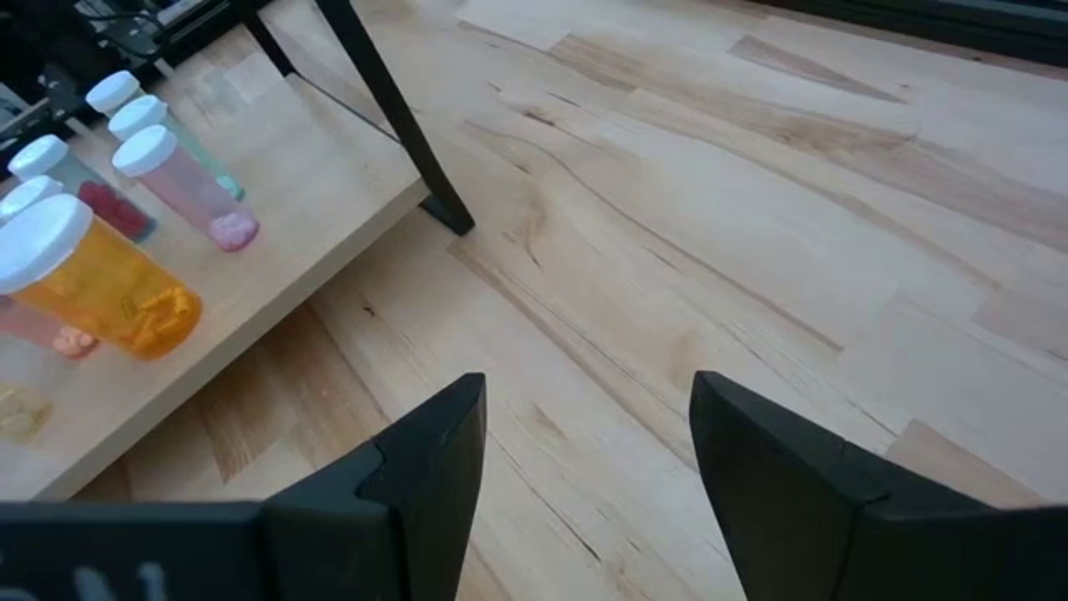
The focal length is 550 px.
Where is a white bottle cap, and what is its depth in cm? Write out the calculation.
Position in the image: (142, 152)
Edge pixels: (119, 170), (170, 132)
Size in the image = sqrt((170 - 119)**2 + (170 - 132)**2) = 64 px
Real size ~ 2.7 cm
Distance = focal length * real size / size in the image = 550 * 2.7 / 64 = 23.2 cm
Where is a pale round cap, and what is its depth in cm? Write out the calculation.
Position in the image: (109, 94)
Edge pixels: (94, 107), (130, 76)
Size in the image = sqrt((130 - 94)**2 + (107 - 76)**2) = 48 px
Real size ~ 2.6 cm
Distance = focal length * real size / size in the image = 550 * 2.6 / 48 = 29.8 cm
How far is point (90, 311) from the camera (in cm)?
22.0
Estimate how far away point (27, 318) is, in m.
0.252
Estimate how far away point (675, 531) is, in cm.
18.3
